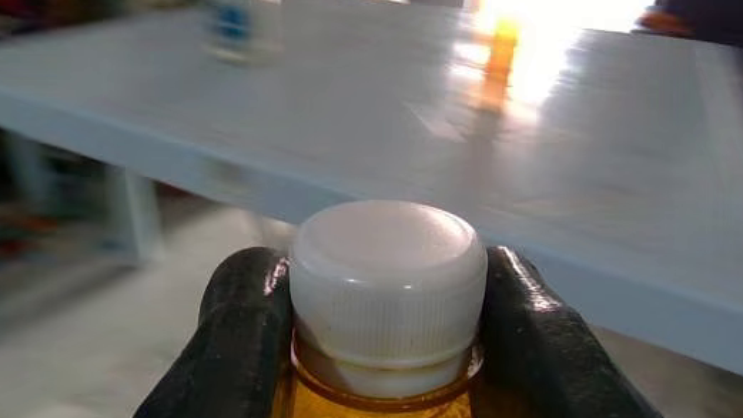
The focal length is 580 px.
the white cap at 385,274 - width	2.6 centimetres
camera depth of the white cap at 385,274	7.4 centimetres
